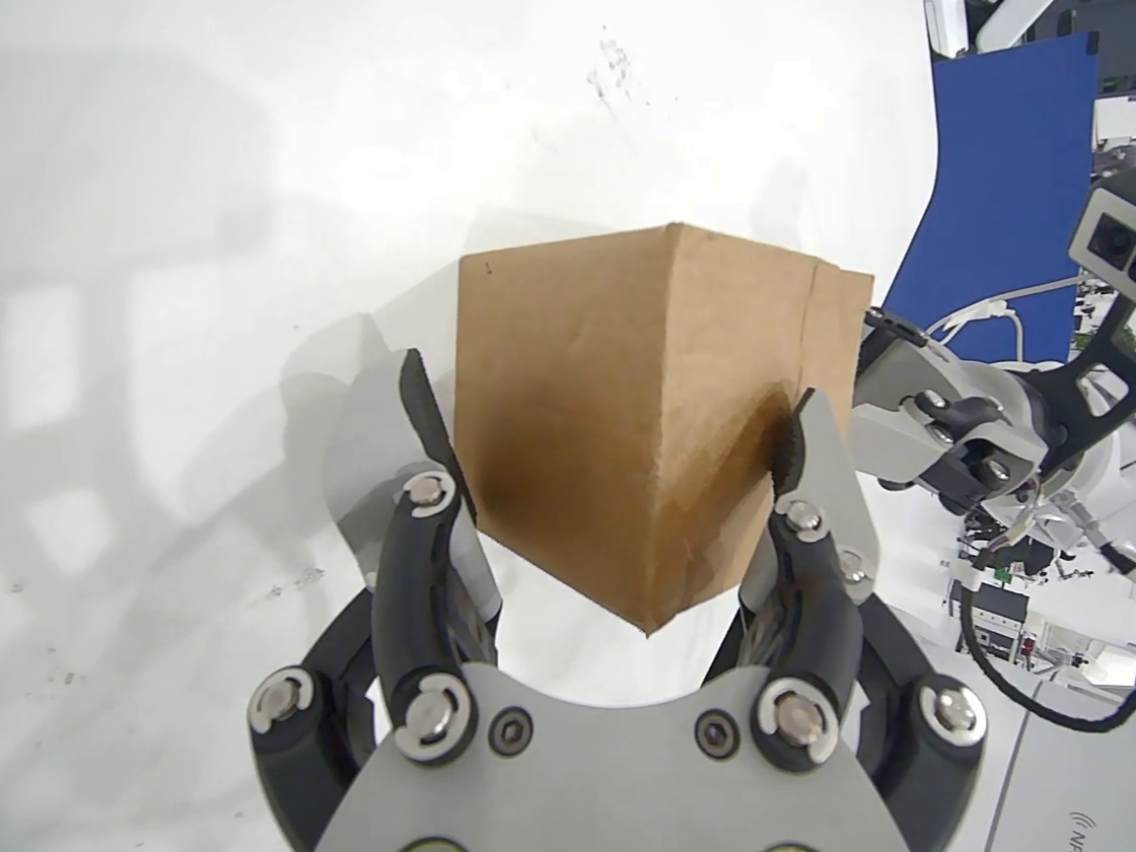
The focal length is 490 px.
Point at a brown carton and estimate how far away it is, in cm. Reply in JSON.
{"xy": [631, 416], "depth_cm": 9.8}
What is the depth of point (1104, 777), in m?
0.253
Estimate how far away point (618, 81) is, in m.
0.175
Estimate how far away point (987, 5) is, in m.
1.745
